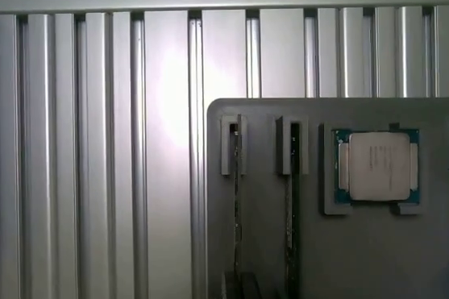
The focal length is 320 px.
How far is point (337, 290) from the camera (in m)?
0.207
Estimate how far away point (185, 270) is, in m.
0.217
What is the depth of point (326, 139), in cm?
19.8
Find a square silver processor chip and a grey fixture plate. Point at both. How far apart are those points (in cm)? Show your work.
Square silver processor chip: at (380, 163), depth ~ 19.3 cm
Grey fixture plate: at (372, 261), depth ~ 20.7 cm
Offset in the image plane ~ 6.5 cm
Depth offset = 20.7 - 19.3 = 1.4 cm
Straight-line distance = sqrt(offset in the image plane**2 + depth offset**2) = sqrt(6.5**2 + 1.4**2) = 6.6 cm
